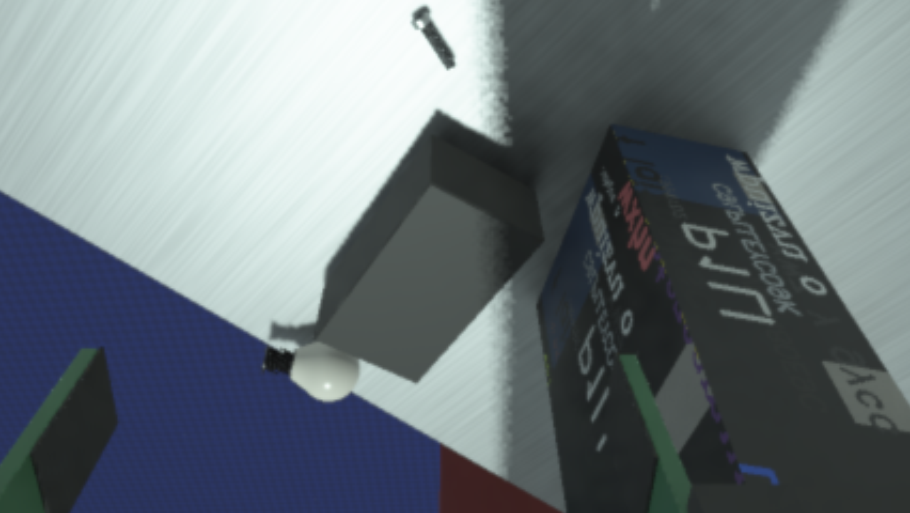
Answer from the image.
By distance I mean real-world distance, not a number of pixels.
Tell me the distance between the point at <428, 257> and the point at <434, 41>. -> ~0.070 m
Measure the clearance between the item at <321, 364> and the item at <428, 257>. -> ~0.017 m
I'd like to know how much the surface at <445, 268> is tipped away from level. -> ~0 deg
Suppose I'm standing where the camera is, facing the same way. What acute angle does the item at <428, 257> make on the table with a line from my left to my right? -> ~57 deg
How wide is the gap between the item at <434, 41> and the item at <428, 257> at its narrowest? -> ~0.026 m
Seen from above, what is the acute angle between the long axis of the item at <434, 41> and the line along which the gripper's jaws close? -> ~57 deg
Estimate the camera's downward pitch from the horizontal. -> ~51 deg
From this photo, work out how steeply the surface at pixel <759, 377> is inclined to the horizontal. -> ~90 deg
